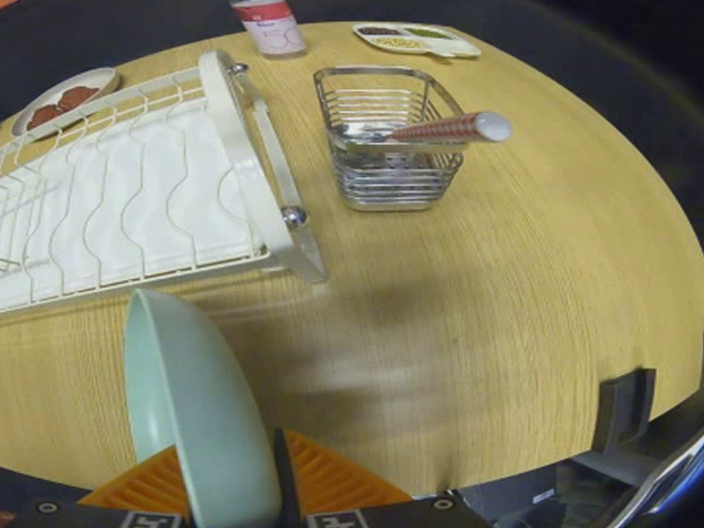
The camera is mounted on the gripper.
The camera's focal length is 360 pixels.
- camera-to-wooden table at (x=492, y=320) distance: 0.25 meters
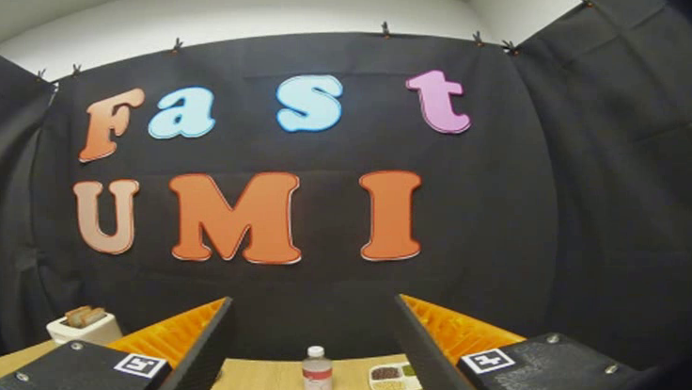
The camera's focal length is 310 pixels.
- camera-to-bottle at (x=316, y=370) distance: 0.57 meters
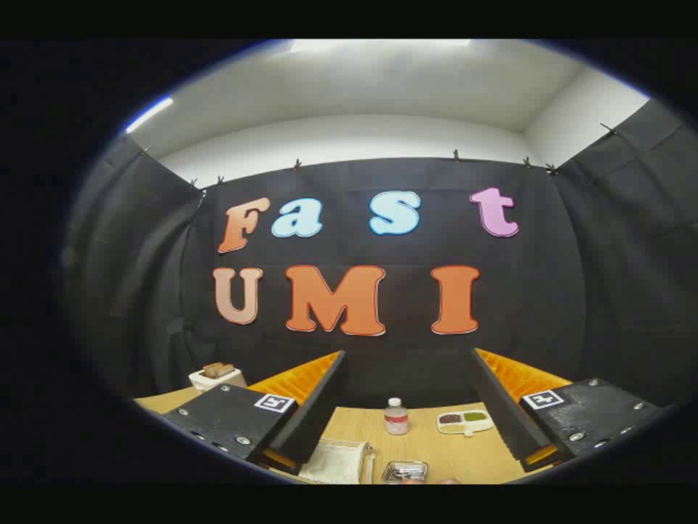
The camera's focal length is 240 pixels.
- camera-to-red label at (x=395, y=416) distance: 0.53 meters
